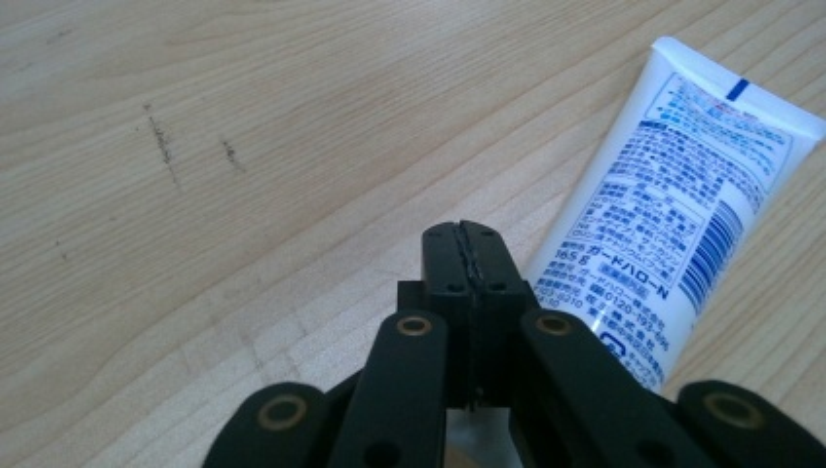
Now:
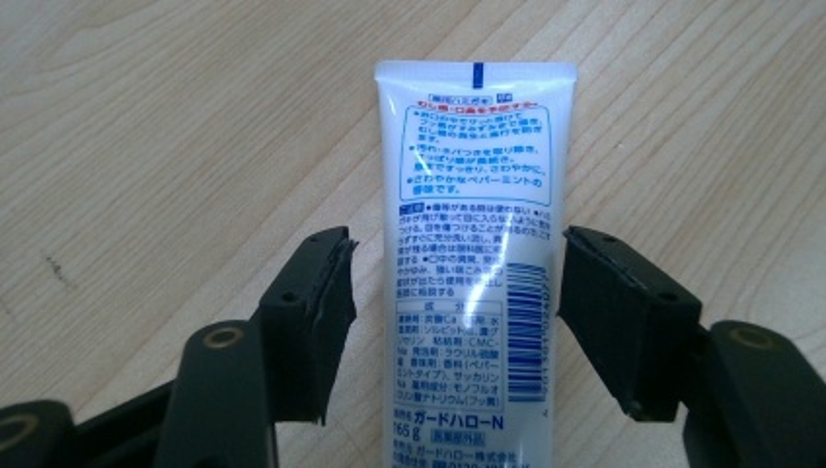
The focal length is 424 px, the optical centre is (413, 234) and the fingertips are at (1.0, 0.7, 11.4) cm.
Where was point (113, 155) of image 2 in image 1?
[306, 72]
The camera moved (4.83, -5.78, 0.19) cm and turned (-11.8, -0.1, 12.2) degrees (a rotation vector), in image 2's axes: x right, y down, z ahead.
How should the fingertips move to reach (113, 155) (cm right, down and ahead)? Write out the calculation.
Same point in image 1: (306, 72)
Lens distortion: small
Without the rotation = (306, 72) rotated by (11.8, 0.1, -12.2) degrees = (251, -7)
Shift in y = -7 - 155 = -162 px
Pixels from centre = -7 - 234 = -241 px
Depth = (focal length × move down - pixels from centre × move ahead) / shift = (424 × (-5.78) - (-241) × 0.19) / (-162) = (-2450.72 - (-45.79)) / (-162) = -2404.93 / (-162) = 14.8 cm
Right of the camera = (x - centre x) × depth / focal length = (113 - 413) × 14.8 / 424 = -10.5 cm
Down from the camera = (y - centre y) × depth / focal length = (155 - 234) × 14.8 / 424 = -2.8 cm
From the fingertips = (right, down, depth) - fingertips = (-10.5, -2.8, 14.8) - (1.0, 0.7, 11.4) = (-11.5, -3.5, 3.4) cm
Between the fingers? no
